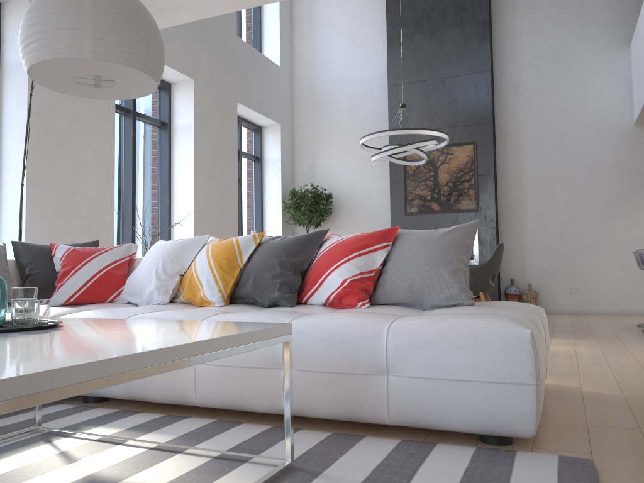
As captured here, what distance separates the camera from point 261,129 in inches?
356

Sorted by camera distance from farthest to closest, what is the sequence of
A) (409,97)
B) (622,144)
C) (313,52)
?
(313,52)
(409,97)
(622,144)

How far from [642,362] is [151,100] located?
582cm

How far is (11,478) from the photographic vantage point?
1626mm

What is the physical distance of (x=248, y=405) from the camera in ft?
7.24

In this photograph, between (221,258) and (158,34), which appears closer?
(158,34)

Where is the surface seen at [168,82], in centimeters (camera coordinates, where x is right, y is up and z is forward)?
(-190, 198, 691)

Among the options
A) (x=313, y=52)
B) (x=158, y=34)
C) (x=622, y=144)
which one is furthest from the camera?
(x=313, y=52)

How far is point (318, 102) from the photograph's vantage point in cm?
920

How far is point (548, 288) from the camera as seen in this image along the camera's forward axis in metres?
7.68

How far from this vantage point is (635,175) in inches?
288

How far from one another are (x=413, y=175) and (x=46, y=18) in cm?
644

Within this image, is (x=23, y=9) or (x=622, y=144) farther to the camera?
(x=622, y=144)

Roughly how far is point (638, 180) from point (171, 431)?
283 inches

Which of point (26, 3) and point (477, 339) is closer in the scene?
point (477, 339)

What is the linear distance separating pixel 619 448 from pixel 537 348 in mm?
449

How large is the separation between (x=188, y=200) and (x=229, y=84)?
6.08 ft

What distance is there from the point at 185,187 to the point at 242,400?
4974 millimetres

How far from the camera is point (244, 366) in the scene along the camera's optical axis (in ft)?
7.21

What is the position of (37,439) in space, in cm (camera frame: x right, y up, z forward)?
(-102, -71, 201)

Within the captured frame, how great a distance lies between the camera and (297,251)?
9.60 ft

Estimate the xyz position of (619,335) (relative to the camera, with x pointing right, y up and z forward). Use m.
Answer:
(2.70, -0.85, 5.06)

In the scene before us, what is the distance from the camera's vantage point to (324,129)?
914 centimetres
